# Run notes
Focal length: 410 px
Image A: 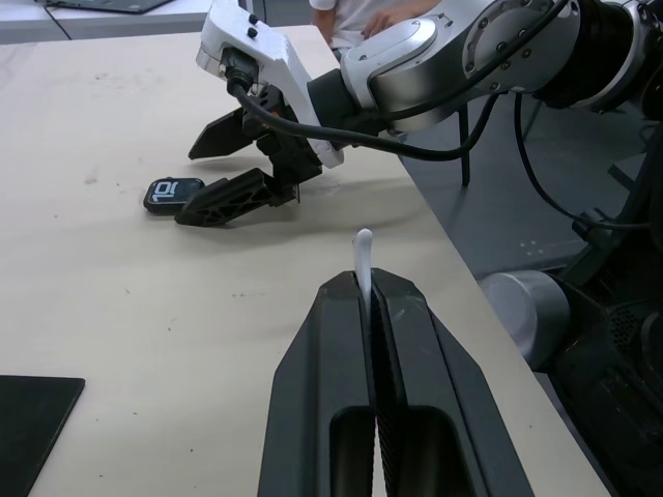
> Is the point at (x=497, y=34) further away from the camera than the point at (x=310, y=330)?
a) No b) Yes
b) Yes
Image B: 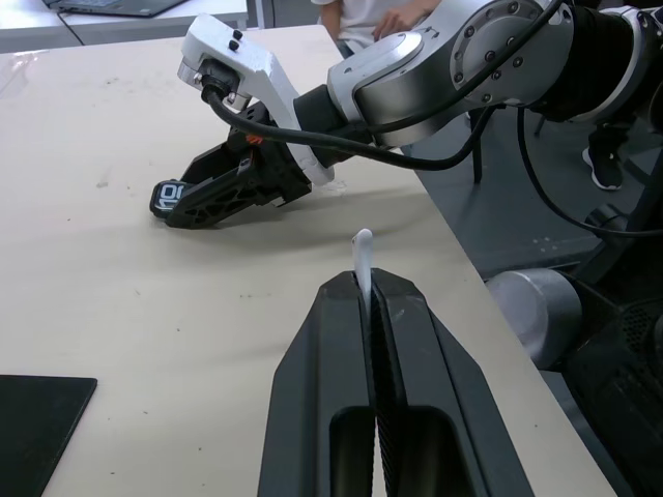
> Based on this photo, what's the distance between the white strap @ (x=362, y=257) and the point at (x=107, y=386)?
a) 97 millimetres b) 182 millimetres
b) 182 millimetres
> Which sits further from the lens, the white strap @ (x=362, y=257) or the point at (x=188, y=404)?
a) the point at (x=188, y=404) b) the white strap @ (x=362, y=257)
a) the point at (x=188, y=404)
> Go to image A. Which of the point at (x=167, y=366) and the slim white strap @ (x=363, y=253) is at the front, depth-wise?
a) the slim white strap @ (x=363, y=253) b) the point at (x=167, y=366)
a) the slim white strap @ (x=363, y=253)
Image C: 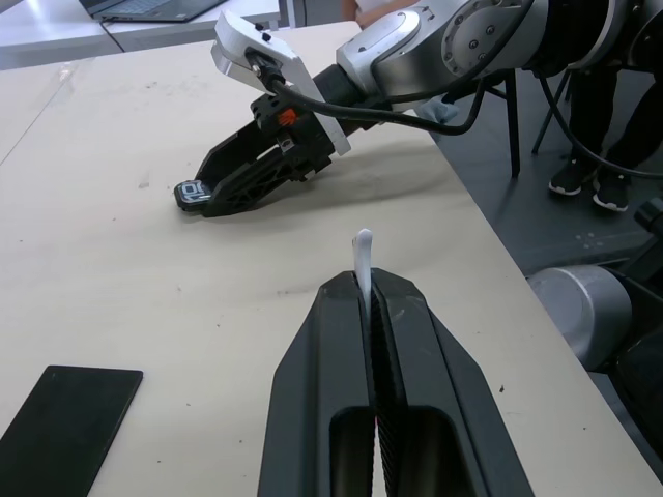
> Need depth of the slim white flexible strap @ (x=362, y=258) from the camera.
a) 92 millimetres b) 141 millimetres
a) 92 millimetres
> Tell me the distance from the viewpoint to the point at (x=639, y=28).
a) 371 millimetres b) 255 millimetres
b) 255 millimetres
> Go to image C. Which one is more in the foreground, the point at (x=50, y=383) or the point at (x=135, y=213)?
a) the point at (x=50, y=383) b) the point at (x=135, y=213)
a) the point at (x=50, y=383)
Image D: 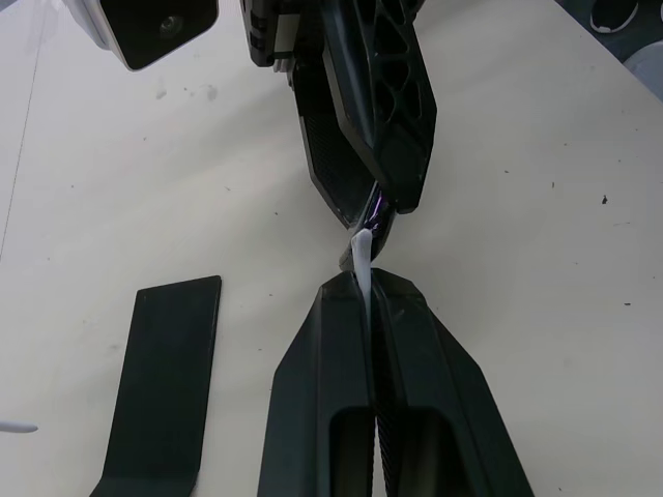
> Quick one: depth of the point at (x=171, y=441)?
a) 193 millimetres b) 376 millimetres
a) 193 millimetres
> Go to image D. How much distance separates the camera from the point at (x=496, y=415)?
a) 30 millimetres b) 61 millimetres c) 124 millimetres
b) 61 millimetres
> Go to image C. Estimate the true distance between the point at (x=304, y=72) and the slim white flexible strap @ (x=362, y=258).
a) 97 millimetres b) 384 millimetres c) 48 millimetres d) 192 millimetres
d) 192 millimetres
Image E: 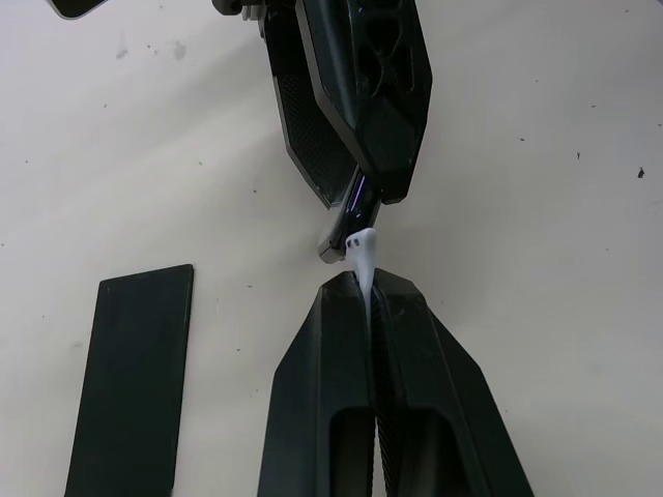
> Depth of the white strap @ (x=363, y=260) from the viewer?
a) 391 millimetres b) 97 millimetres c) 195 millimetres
b) 97 millimetres
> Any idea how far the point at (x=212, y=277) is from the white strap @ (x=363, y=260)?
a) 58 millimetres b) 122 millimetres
b) 122 millimetres
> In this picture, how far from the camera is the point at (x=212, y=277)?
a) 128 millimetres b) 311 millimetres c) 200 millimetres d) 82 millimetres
c) 200 millimetres
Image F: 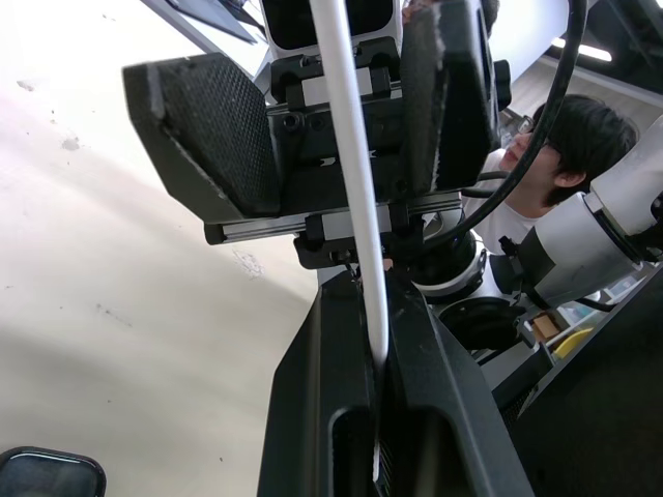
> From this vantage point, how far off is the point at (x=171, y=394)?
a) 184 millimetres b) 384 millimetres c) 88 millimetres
a) 184 millimetres
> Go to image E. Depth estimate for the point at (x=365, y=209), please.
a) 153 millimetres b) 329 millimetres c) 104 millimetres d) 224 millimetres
c) 104 millimetres
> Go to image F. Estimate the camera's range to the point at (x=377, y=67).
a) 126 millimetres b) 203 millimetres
a) 126 millimetres
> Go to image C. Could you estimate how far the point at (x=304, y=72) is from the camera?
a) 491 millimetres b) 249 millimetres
b) 249 millimetres
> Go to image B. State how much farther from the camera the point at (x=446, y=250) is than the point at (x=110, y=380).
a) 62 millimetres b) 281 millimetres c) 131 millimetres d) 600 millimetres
a) 62 millimetres
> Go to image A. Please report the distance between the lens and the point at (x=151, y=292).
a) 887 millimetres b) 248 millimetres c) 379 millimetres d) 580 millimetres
b) 248 millimetres
